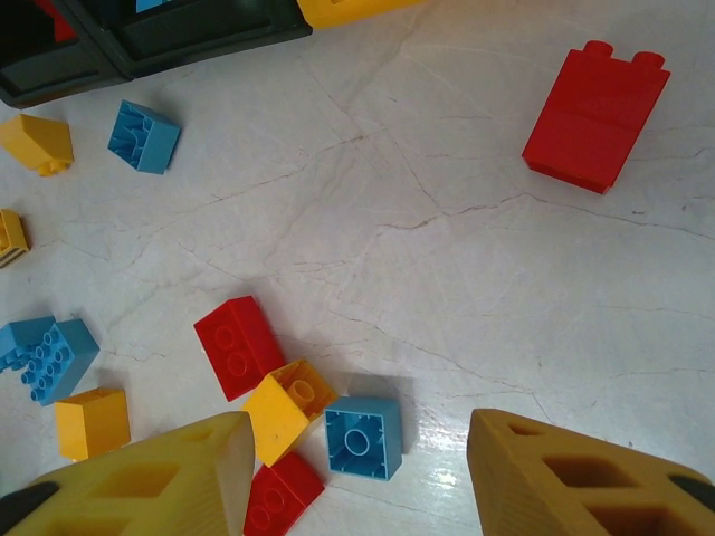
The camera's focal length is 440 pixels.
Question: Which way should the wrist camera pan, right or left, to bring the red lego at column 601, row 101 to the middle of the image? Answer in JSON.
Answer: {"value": "right"}

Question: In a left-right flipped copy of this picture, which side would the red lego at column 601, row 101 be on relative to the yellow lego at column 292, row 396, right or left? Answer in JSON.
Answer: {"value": "left"}

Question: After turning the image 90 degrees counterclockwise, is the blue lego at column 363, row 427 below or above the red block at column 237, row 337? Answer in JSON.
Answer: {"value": "above"}

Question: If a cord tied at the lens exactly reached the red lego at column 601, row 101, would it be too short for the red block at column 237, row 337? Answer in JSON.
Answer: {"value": "yes"}

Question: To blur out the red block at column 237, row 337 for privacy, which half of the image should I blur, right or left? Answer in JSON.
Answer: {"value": "left"}

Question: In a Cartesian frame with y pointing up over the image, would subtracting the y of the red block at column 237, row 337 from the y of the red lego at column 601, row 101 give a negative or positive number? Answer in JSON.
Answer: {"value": "positive"}

